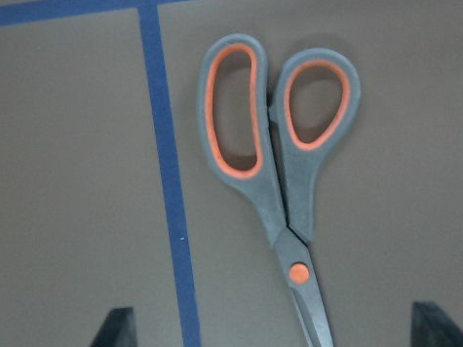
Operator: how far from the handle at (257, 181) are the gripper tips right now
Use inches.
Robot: 2.9
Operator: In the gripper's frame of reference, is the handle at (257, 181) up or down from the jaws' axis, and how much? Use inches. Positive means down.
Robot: -1.5
